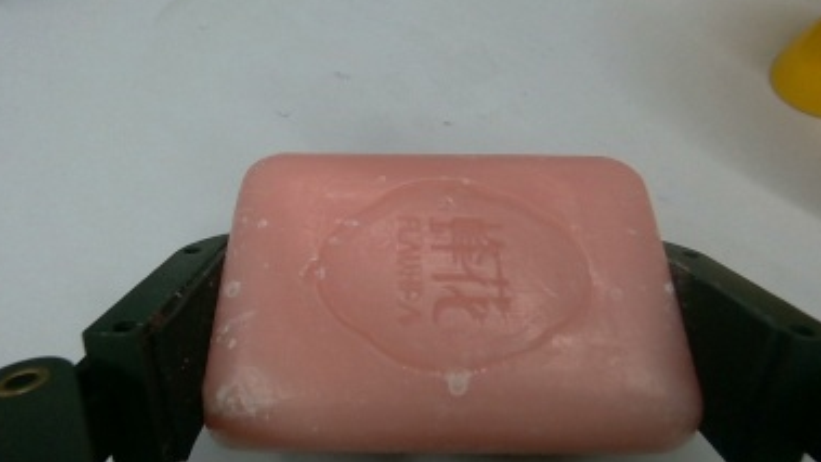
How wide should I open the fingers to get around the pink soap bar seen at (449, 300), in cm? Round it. 5 cm
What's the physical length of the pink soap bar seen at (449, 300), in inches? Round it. 3 in
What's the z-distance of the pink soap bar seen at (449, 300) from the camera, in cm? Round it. 7 cm
